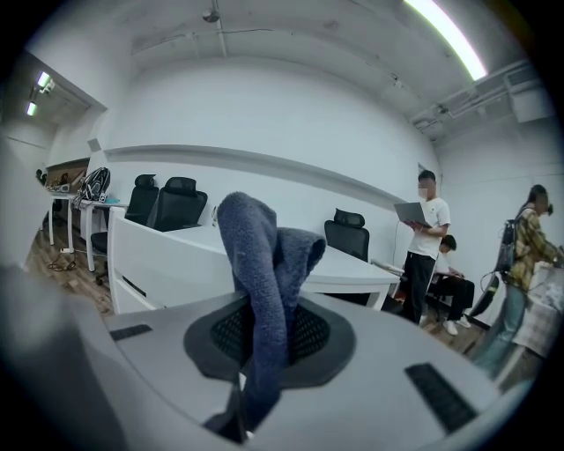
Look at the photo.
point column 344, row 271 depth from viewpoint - 16.6 inches.
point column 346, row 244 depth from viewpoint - 45.8 inches.
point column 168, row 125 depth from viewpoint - 40.0 inches.
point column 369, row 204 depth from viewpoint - 57.9 inches.
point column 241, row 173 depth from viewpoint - 50.8 inches.
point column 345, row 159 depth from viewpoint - 49.3 inches.
